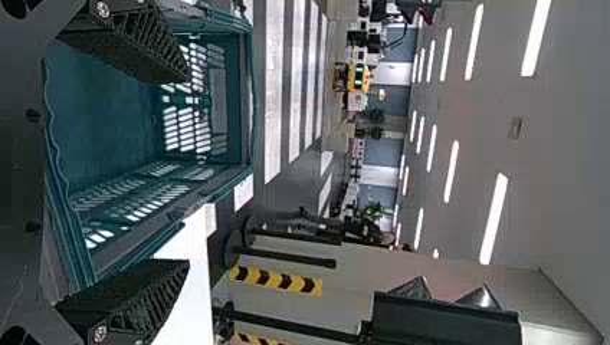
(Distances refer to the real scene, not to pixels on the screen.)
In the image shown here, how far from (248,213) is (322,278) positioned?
920 millimetres

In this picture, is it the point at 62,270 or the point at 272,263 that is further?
the point at 272,263

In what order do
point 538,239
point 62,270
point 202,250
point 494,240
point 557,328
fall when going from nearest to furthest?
point 62,270
point 202,250
point 557,328
point 538,239
point 494,240

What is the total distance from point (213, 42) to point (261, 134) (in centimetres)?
266.0

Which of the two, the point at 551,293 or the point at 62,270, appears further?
the point at 551,293

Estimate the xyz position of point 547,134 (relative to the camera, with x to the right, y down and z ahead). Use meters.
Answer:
(2.322, -0.353, 2.962)

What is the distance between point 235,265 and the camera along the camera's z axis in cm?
267.0

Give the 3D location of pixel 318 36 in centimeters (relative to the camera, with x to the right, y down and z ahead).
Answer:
(22.7, -225.8, 521.2)

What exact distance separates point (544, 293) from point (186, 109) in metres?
3.12

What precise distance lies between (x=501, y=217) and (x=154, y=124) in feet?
13.85

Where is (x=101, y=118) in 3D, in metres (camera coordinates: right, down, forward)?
(-0.245, -0.063, 0.373)

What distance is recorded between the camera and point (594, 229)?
224.7cm

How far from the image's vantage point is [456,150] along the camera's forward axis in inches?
234.31

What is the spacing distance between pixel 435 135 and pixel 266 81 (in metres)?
6.09

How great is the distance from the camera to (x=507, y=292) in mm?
2492

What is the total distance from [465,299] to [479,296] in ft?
0.27

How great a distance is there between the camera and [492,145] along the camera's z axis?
424.8cm

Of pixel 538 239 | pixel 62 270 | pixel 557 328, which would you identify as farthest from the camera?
pixel 538 239

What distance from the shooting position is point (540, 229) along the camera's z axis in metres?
2.92

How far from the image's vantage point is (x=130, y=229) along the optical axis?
0.883 ft

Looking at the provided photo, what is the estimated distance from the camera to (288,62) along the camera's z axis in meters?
3.68

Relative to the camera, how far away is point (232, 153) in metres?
0.44

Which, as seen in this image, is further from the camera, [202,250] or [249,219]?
[249,219]
